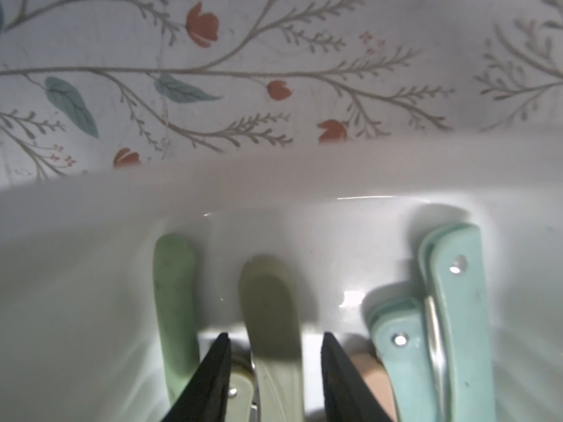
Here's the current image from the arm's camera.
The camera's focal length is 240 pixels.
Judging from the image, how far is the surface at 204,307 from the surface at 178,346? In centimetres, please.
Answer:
1.6 centimetres
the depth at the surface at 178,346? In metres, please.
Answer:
0.092 metres
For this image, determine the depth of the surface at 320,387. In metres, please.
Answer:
0.113 metres
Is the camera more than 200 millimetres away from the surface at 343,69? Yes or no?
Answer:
No
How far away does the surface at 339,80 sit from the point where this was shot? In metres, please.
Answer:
0.084 metres
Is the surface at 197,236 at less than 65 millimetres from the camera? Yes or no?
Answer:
No
